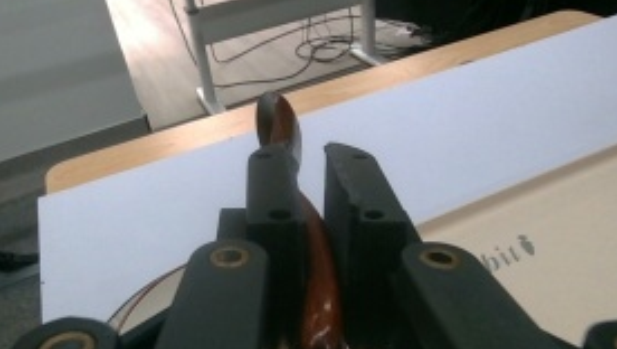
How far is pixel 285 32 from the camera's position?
2727 millimetres

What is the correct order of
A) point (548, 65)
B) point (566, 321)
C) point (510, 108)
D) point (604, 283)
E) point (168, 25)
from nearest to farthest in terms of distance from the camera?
point (566, 321)
point (604, 283)
point (510, 108)
point (548, 65)
point (168, 25)

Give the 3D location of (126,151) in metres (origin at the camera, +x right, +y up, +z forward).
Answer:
(-0.215, 0.028, 0.560)

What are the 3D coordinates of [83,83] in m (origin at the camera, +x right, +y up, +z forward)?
(-0.815, 0.328, 1.717)

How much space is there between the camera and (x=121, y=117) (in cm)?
185.0

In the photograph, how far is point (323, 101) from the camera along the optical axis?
610 millimetres

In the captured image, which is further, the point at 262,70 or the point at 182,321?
the point at 262,70

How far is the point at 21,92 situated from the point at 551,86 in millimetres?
1661

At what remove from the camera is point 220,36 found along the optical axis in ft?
6.29

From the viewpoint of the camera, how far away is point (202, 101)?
206.7cm

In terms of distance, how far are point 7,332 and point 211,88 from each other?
1206mm

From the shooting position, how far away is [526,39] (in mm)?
706

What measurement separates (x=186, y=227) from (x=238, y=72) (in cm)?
203.3

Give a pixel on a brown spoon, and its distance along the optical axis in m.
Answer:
(311, 298), 0.087 m

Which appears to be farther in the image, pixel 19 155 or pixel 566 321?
pixel 19 155

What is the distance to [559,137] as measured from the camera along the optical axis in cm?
47.0

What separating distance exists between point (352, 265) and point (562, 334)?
0.879 ft

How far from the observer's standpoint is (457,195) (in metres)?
0.41
